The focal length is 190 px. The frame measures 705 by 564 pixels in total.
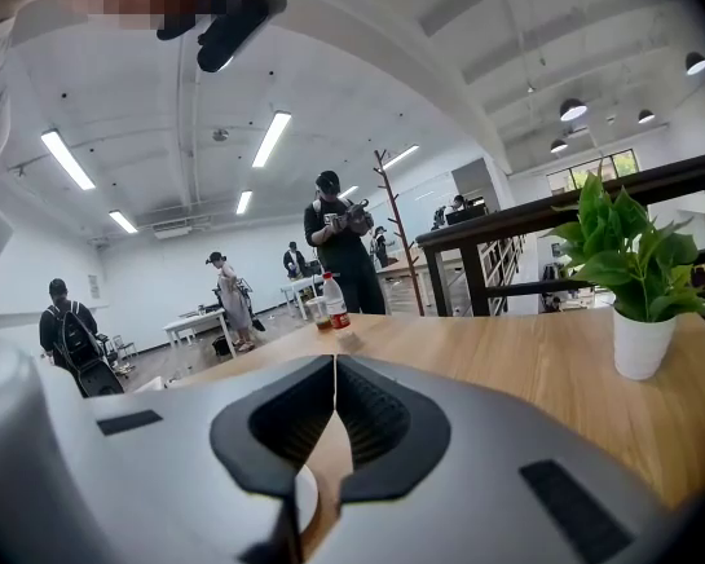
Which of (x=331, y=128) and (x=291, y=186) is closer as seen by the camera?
(x=331, y=128)

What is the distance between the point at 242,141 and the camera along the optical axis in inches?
103.10

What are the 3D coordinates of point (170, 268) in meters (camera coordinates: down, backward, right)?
(-0.231, -3.799, -4.646)

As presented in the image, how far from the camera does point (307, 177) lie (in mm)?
4955

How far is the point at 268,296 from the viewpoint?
536.8cm

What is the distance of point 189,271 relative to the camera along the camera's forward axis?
4115mm

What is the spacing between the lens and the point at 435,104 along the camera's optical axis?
1.337 m

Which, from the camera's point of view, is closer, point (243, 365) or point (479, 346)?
point (479, 346)

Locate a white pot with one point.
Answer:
(643, 347)

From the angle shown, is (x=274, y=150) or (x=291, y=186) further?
(x=291, y=186)

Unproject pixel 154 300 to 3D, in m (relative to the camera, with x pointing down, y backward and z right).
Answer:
(0.622, -3.549, -4.929)

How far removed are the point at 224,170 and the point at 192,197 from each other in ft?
4.041

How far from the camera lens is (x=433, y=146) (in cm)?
433.4

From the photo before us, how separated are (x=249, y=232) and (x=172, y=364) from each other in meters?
3.859

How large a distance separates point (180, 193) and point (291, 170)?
2.669 m

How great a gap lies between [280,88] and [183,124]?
57.96 inches

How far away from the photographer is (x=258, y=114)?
2.175m

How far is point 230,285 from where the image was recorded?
105.36 inches
